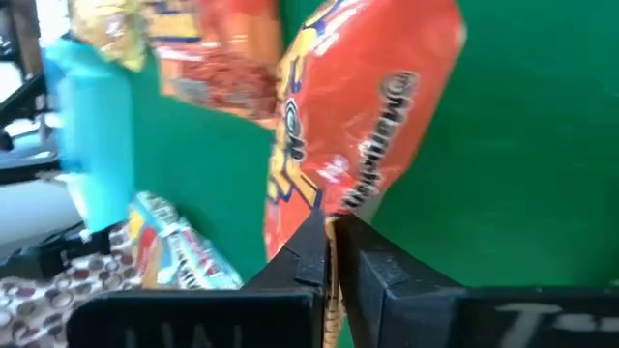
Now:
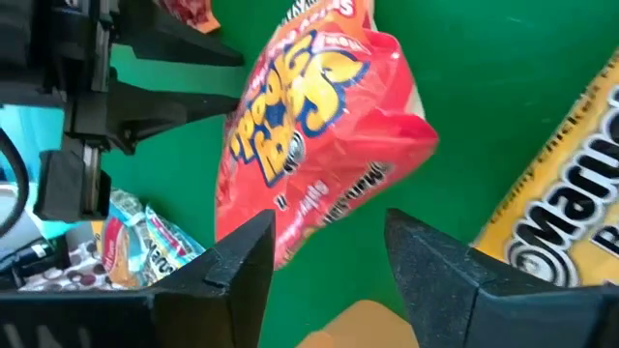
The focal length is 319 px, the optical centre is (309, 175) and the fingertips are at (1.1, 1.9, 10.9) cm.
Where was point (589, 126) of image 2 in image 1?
out of view
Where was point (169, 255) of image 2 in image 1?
[198, 272]
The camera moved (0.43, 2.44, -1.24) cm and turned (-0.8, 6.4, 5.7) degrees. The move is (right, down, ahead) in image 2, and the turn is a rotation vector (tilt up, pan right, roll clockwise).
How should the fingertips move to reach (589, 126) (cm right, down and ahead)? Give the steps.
Same point in image 1: out of view, so can't triangulate
Depth by eye ≈ 9.9 cm
Right of the camera = (x − centre x) × depth / focal length = (589 − 309) × 9.9 / 319 = 8.7 cm
Down from the camera = (y − centre y) × depth / focal length = (126 − 175) × 9.9 / 319 = -1.5 cm
Offset = (right, down, depth) − fingertips = (8.7, -1.5, 9.9) − (1.1, 1.9, 10.9) = (7.6, -3.4, -1.0) cm
Between the fingers? no
